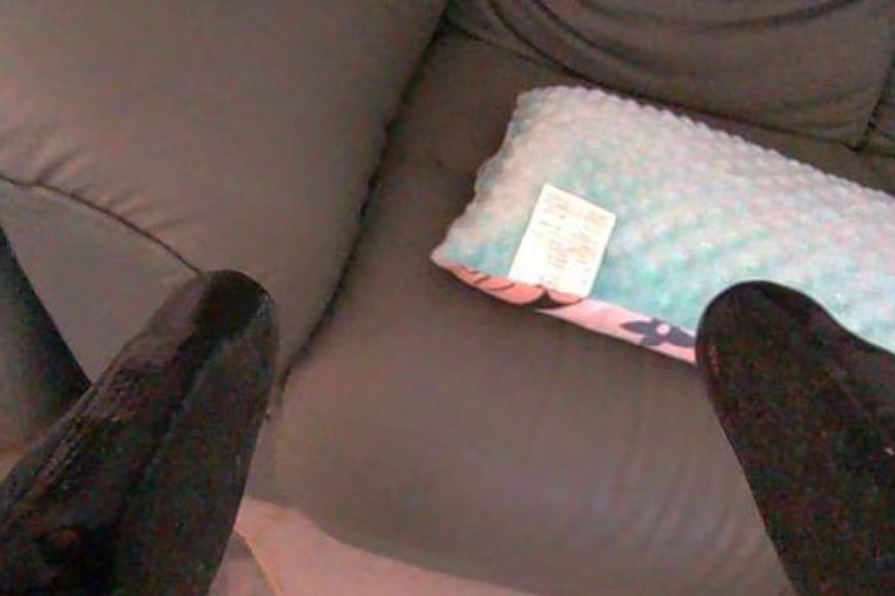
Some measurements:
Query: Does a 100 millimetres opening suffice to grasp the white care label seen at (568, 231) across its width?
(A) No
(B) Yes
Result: (B)
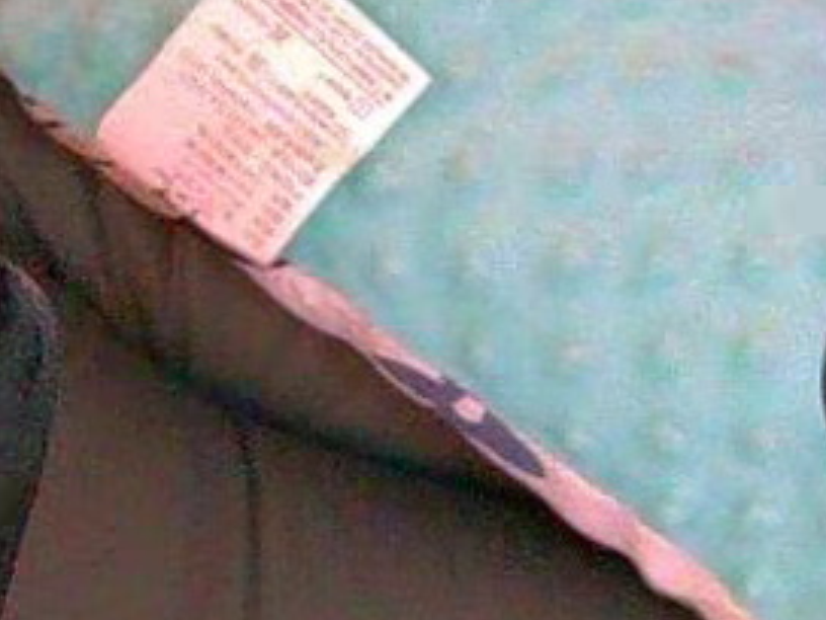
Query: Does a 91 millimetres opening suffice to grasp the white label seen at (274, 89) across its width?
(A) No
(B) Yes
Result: (B)
